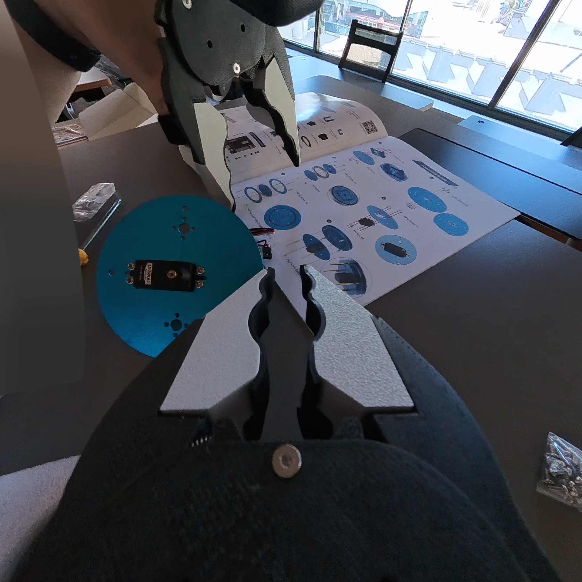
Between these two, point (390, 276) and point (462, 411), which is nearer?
point (462, 411)

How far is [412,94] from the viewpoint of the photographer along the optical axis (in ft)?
5.256

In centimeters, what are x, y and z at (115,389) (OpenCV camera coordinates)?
(-11.6, 6.5, 16.2)

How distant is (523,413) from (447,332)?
0.065 meters

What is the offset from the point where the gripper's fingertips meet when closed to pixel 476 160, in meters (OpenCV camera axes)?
(0.262, -0.170, 0.188)

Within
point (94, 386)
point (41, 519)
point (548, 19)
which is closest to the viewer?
point (41, 519)

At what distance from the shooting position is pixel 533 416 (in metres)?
0.161

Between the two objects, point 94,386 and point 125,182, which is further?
point 125,182

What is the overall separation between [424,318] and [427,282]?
4.0cm

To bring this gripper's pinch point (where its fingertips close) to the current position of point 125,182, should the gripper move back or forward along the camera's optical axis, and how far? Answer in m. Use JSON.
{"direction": "forward", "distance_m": 0.134}

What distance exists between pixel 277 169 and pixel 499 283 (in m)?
0.268

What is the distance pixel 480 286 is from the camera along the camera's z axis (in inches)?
8.61

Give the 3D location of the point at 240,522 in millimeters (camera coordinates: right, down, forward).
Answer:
(-9, 40, 42)

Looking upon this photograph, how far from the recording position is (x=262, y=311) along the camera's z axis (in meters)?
0.105

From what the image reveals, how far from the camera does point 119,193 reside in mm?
276

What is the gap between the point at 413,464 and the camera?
0.050m

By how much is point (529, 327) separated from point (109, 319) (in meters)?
0.324

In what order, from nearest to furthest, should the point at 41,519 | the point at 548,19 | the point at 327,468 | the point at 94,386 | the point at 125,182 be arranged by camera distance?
the point at 327,468, the point at 41,519, the point at 94,386, the point at 125,182, the point at 548,19

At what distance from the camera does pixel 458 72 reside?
2.530 metres

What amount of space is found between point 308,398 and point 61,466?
0.455ft

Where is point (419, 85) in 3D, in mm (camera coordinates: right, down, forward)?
(1462, -2339, 2781)

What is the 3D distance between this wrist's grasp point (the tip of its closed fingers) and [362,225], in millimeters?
143

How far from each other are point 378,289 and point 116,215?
275 millimetres

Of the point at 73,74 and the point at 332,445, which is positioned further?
the point at 73,74

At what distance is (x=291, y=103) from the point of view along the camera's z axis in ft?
0.762

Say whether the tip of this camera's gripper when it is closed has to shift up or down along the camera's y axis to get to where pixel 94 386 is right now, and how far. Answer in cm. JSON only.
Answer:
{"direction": "down", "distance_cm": 7.6}

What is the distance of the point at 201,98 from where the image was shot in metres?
0.178
